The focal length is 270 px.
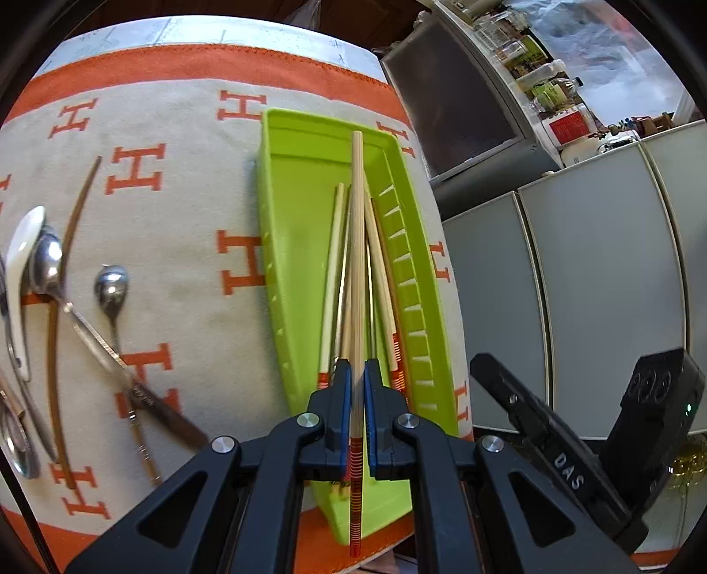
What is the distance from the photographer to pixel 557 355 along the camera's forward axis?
438mm

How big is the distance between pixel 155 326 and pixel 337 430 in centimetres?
13.5

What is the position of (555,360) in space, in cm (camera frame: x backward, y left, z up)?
(-44.2, -42.7, -12.9)

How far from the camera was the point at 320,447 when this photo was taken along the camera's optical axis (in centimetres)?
7.0

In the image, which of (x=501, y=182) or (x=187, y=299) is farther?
(x=501, y=182)

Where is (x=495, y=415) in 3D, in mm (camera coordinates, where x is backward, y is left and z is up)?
(-560, -356, -287)

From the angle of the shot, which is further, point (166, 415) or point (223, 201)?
point (223, 201)

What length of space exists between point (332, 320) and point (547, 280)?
1.609 ft

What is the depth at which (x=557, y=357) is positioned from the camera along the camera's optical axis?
1.434ft

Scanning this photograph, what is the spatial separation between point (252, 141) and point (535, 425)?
276 millimetres

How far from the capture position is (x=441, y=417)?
19.8 cm

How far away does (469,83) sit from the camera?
47.5 cm

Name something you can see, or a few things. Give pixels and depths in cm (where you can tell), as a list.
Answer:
- green tray [283, 309]: 13.6 cm
- brown chopstick [82, 199]
- cloth [186, 212]: 15.5 cm

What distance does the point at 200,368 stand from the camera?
0.483 ft

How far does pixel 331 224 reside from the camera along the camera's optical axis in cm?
21.1

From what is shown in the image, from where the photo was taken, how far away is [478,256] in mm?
589

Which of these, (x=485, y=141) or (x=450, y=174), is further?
(x=450, y=174)

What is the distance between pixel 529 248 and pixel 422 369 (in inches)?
17.40
